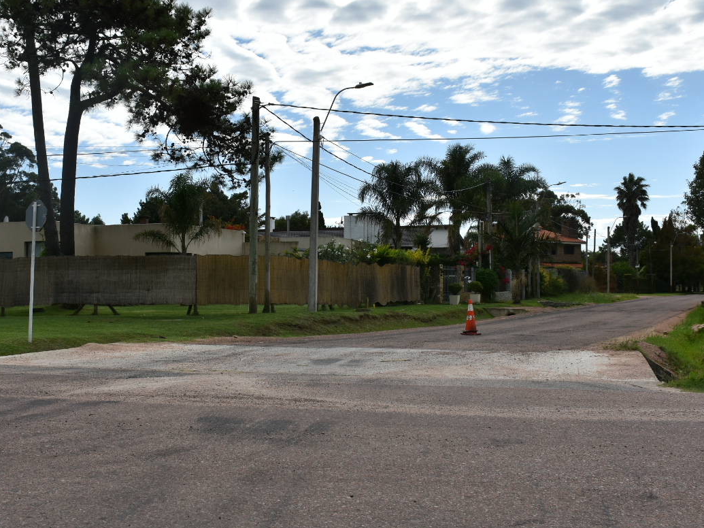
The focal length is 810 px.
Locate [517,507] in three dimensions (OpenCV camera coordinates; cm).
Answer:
(90, 133, 460)

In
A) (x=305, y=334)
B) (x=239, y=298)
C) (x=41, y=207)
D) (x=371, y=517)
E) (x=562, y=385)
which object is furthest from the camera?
(x=239, y=298)

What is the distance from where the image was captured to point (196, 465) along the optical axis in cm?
546

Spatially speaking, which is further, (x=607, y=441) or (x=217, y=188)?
(x=217, y=188)

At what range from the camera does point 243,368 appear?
497 inches

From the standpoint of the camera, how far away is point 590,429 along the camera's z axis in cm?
704

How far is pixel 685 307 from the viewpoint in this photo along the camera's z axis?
45141 mm

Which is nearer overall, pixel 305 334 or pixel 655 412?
pixel 655 412

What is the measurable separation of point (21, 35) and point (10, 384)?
22774 millimetres

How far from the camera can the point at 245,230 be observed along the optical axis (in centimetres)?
4936

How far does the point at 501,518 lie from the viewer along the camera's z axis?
439 cm

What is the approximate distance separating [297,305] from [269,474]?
27.6 metres

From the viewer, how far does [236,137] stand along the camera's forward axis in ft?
98.4

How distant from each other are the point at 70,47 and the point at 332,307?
550 inches

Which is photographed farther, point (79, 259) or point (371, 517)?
point (79, 259)

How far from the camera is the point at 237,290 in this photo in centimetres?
2710

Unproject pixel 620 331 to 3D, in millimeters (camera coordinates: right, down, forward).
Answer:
(7831, 1945, 24485)

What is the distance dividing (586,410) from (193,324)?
1455 cm

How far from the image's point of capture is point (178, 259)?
25405mm

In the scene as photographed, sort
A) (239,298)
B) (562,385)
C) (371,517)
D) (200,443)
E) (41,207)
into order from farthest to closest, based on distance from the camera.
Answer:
1. (239,298)
2. (41,207)
3. (562,385)
4. (200,443)
5. (371,517)

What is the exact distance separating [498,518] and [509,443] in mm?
2036

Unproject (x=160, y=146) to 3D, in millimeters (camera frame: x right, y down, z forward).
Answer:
(-7503, -4582, 31107)

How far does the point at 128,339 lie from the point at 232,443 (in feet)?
39.9
